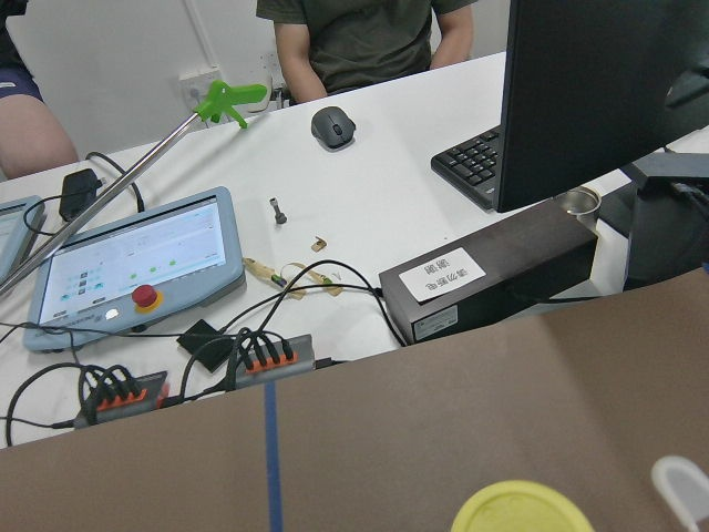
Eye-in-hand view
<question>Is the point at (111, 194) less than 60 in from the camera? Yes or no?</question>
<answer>yes</answer>
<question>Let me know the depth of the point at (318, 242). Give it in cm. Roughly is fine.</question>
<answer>72 cm</answer>
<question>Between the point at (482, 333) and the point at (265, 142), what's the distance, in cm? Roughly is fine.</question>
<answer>63 cm</answer>
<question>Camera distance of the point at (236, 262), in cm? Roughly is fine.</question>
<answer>68 cm</answer>
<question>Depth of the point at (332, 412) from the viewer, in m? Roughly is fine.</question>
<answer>0.42 m</answer>
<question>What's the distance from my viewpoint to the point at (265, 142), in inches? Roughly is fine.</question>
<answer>37 in</answer>
